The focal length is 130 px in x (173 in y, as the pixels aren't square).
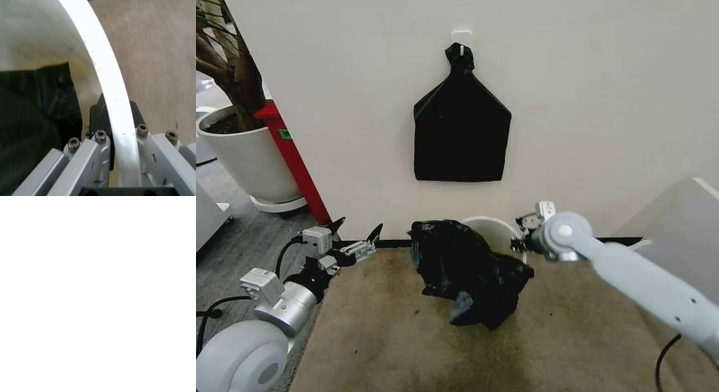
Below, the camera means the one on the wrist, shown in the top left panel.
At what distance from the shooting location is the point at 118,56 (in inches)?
16.26

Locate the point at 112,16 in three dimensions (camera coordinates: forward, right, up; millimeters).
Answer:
(424, 47, 194)

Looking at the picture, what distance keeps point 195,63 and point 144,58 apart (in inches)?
5.51

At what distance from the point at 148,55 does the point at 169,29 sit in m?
0.086

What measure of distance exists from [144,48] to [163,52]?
5.3 centimetres

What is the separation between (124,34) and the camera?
0.416 metres

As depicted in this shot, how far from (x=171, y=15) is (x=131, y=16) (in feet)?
0.379

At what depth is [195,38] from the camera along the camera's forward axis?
1.270 feet

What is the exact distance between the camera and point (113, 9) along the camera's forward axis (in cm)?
42.6

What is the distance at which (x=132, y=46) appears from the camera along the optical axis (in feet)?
1.344

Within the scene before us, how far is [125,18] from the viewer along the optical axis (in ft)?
1.373

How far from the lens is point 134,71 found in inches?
15.88

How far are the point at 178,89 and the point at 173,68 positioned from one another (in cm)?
4.8

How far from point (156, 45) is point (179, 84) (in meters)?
0.108

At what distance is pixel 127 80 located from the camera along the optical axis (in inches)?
15.89

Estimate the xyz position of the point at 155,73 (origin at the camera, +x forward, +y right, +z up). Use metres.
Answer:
(0.394, 0.169, 0.054)

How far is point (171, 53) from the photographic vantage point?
392 millimetres

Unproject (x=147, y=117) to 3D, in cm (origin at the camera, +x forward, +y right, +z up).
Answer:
(38.7, 14.3, -4.2)
